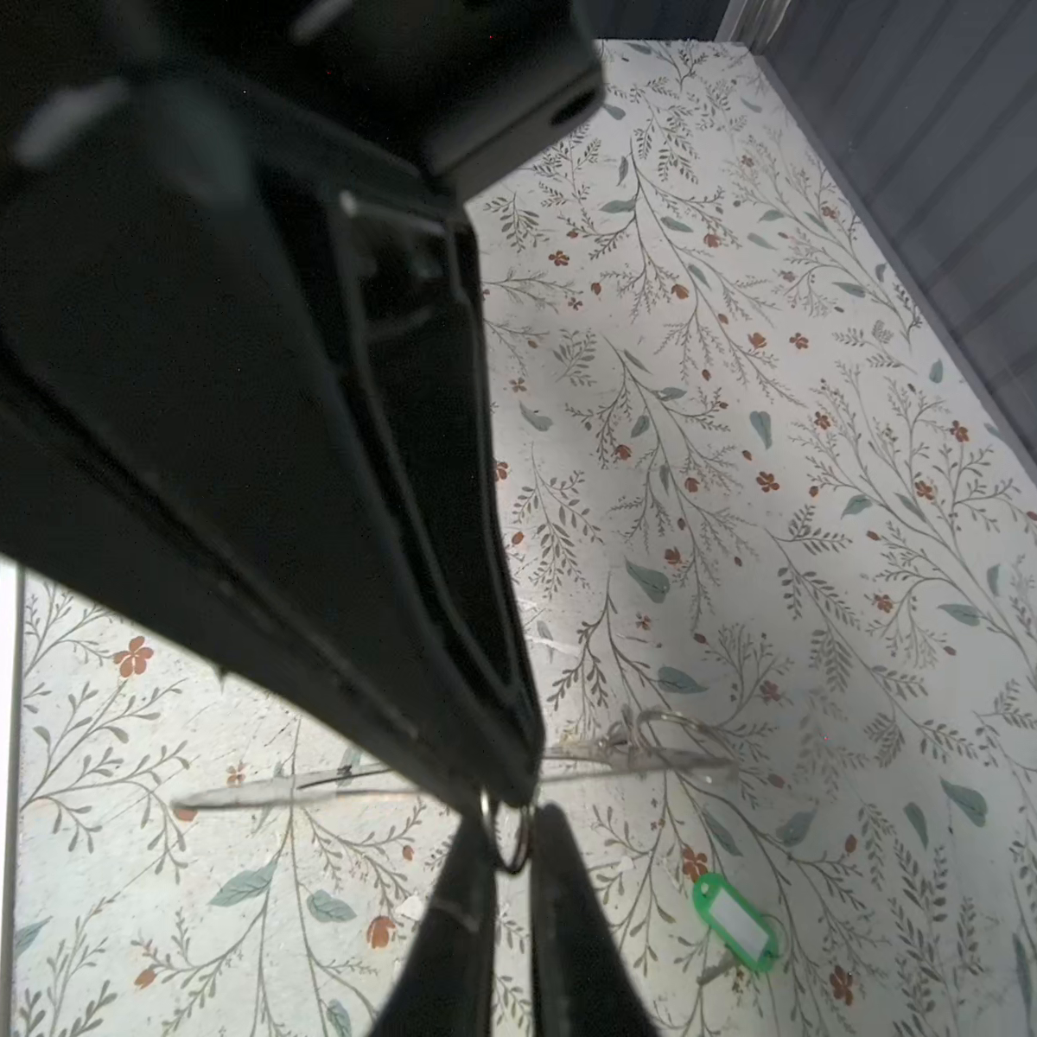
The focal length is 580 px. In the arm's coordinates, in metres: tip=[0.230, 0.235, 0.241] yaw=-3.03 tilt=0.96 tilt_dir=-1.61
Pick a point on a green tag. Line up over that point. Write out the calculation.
Green tag: at (734, 921)
Spot straight below the gripper: (419, 829)
Gap right in the image ≈ 0.164 m
Gap up in the image ≈ -0.042 m
Image right, in the arm's axes = (cos(yaw), sin(yaw)) = (cos(-3.03), sin(-3.03)) = (-0.994, -0.111)
Image up, in the arm's axes = (-sin(yaw), cos(yaw)) = (0.111, -0.994)
Move = gap right × image right + gap up × image up = 0.164 × (-0.994, -0.111) + (-0.042) × (0.111, -0.994) = (-0.168, 0.024) m
New position = tip + move = (0.230, 0.235) + (-0.168, 0.024) = (0.062, 0.259) m
Length of the move = √((-0.168)² + 0.024²) = 0.170 m
Lined up already (within 0.02 m)? 0.170 ≥ 0.02, so no
